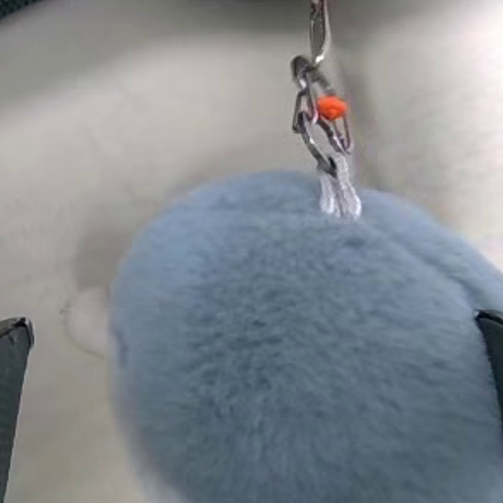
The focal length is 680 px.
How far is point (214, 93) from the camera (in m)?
0.149
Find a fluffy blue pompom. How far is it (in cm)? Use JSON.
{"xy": [324, 385], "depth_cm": 9.3}
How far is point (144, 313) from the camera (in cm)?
10.3
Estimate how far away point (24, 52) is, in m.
0.148
